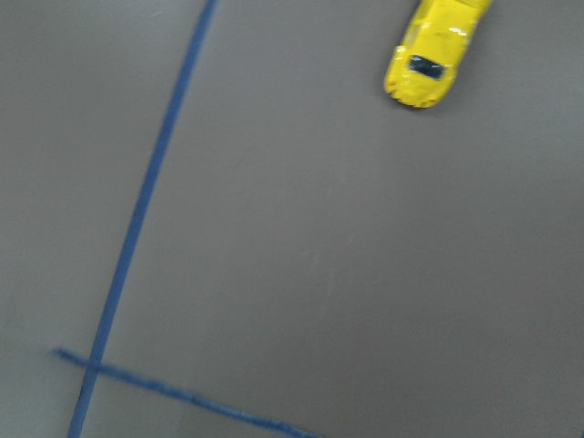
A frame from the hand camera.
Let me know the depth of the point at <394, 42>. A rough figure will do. 0.33 metres.
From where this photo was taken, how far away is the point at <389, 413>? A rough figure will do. 0.34 metres.
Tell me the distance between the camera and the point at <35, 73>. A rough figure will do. 0.34 metres.
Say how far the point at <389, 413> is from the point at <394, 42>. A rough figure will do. 0.29 metres.
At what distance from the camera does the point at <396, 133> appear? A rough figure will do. 0.33 metres.
